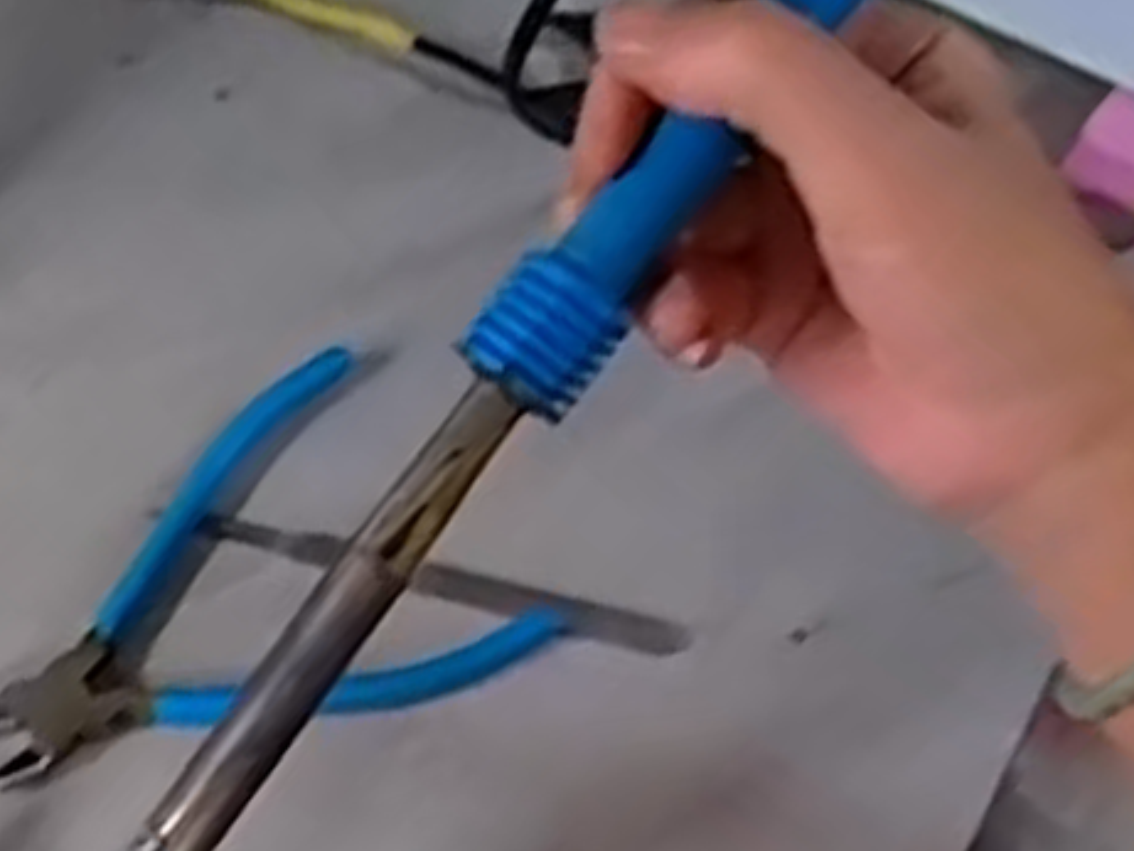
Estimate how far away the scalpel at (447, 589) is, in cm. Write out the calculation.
Edge pixels: (209, 527), (687, 642)
True size ≈ 12.9 cm
Size in the image = √((687 - 209)² + (642 - 527)²) = 492 px
Focal length ≈ 1810 px
Depth = focal length × true size / size in the image = 1810 × 12.9 / 492 = 47.5 cm
